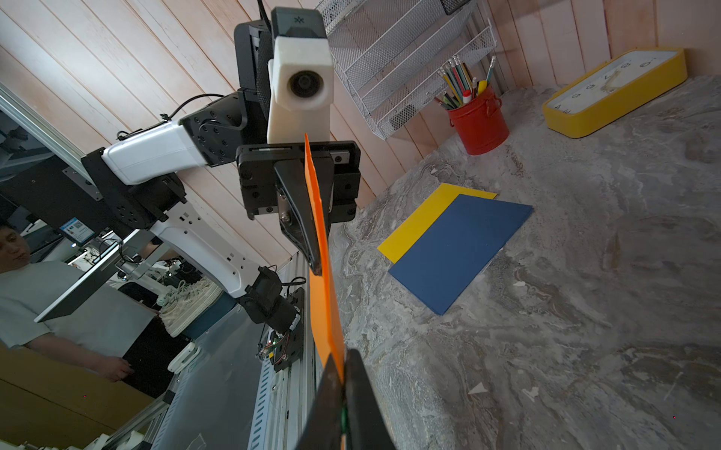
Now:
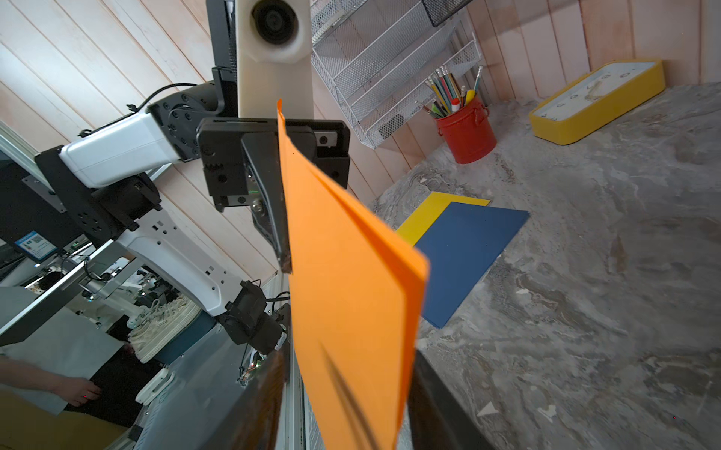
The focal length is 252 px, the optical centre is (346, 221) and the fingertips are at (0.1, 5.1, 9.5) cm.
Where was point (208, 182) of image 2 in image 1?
[244, 197]
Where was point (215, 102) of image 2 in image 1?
[239, 117]
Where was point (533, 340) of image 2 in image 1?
[525, 329]
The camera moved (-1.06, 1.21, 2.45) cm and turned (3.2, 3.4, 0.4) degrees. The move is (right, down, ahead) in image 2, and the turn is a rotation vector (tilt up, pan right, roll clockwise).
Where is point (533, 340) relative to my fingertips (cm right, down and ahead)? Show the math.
In image 1: (525, 329)
Lens distortion: small
Corrected for the turn = (525, 329) rotated by (-3.2, -3.4, -0.4) degrees = (508, 340)
Disparity in x = 508 − 533 = -25 px
Pixels from centre = 508 − 346 = 162 px
Depth = (focal length × move right − pixels from centre × move ahead) / disparity = (252 × (-1.06) − 162 × 2.45) / (-25) = (-267.12 − 396.9) / (-25) = -664.02 / (-25) = 26.6 cm
Right of the camera ≈ 19.9 cm
Down from the camera ≈ 11.8 cm
Offset = (right, down, depth) − fingertips = (19.9, 11.8, 26.6) − (0.1, 5.1, 9.5) = (19.8, 6.7, 17.1) cm
Between the fingers? no
